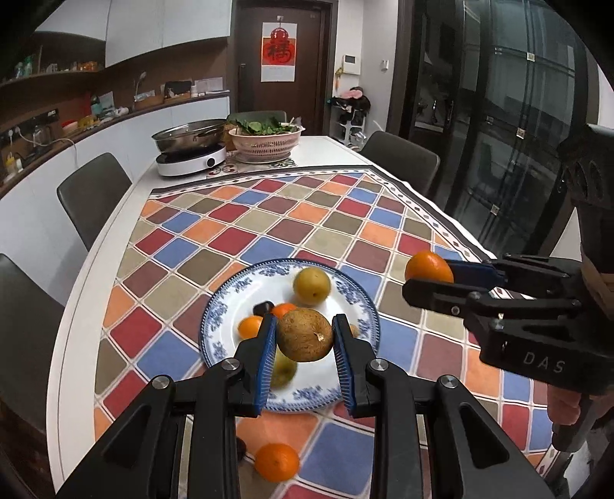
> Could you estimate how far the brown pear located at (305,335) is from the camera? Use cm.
10.4 cm.
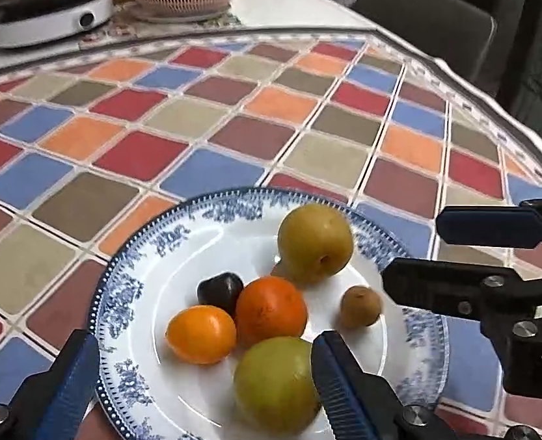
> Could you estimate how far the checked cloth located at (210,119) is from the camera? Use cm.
40.0 cm.
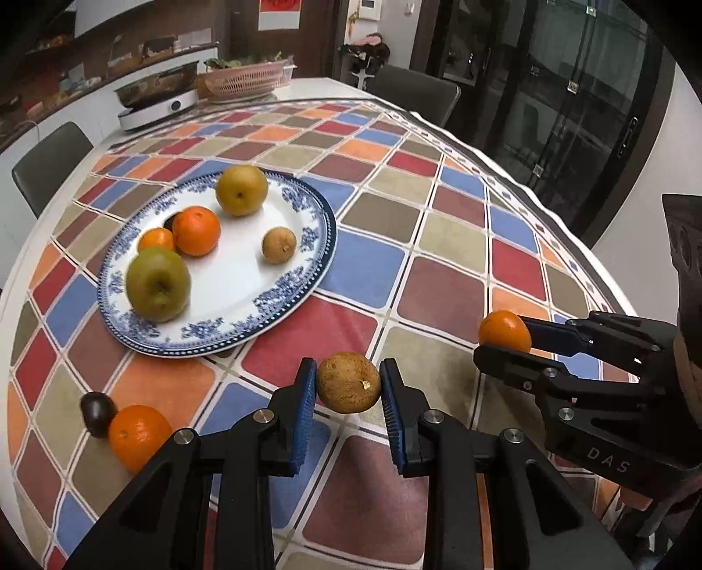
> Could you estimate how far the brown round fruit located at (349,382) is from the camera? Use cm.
10.4 cm.
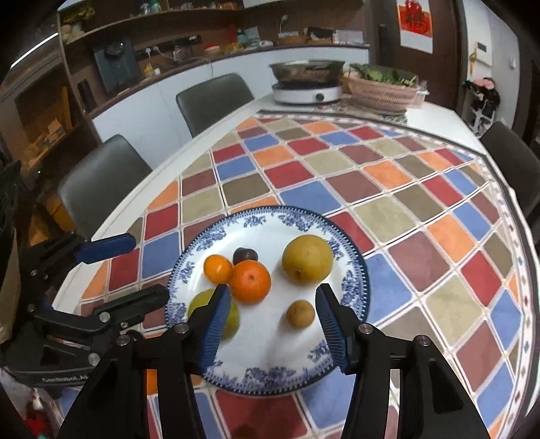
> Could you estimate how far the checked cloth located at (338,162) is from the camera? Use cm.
34.0 cm.
